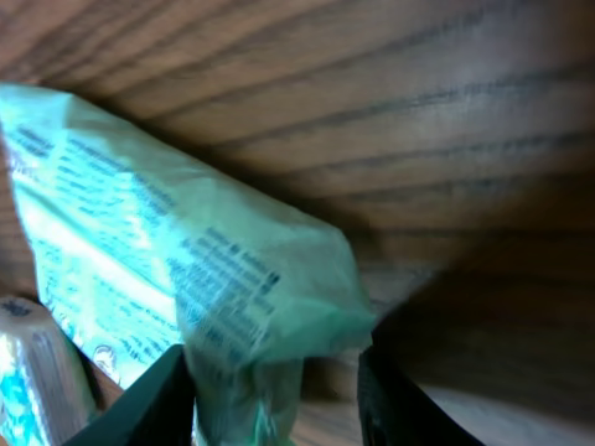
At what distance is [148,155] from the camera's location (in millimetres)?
93

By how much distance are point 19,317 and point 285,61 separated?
0.166 m

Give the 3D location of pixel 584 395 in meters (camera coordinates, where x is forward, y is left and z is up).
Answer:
(0.076, -0.054, -0.032)

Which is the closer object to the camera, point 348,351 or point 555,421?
point 555,421

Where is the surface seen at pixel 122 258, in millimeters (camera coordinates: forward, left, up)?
(98, 43, -9)

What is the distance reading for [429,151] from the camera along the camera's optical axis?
0.240ft

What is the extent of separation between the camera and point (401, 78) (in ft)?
0.232

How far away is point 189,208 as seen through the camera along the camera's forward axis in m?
0.086

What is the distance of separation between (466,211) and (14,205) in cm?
17.2

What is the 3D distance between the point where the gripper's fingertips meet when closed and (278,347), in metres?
0.019

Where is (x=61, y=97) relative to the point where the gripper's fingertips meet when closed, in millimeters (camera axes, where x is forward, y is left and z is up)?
(11, 61, 68)

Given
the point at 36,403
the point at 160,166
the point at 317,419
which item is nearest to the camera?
the point at 160,166

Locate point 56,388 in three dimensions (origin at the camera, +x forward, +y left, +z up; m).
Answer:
(0.172, 0.106, -0.073)

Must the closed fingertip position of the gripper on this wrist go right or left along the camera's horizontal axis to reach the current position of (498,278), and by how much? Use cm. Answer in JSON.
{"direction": "right", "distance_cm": 4.0}

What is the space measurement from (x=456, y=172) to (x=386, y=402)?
43mm

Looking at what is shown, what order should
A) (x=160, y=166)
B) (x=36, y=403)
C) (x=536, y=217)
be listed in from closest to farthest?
(x=536, y=217)
(x=160, y=166)
(x=36, y=403)

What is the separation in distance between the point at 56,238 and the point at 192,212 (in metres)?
0.052

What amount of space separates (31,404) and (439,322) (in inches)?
6.75

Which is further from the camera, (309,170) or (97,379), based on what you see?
(97,379)

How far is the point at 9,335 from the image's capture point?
0.160 meters

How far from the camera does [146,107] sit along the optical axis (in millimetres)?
104

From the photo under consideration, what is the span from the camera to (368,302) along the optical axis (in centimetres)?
8.5

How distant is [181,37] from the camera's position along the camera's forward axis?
0.090 metres

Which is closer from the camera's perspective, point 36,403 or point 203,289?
point 203,289

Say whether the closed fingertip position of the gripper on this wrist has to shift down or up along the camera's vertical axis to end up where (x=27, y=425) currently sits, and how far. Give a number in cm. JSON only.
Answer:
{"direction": "down", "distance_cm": 5.2}

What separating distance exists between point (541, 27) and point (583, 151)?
0.064 ft

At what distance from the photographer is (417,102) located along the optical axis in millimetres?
71
